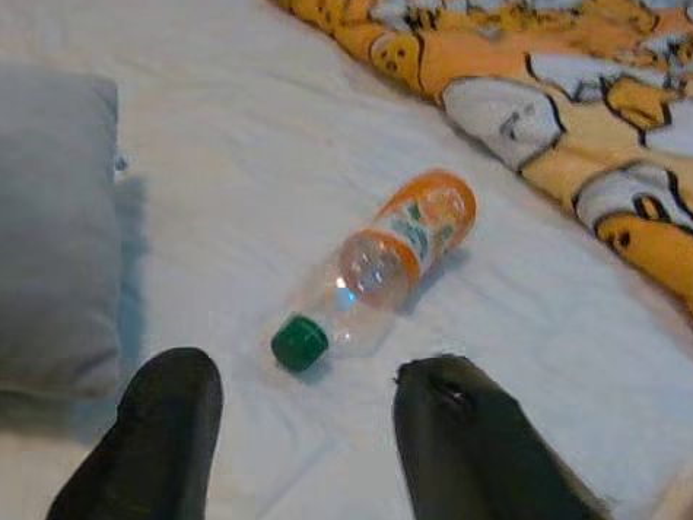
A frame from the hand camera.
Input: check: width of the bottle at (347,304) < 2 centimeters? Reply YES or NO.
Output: NO
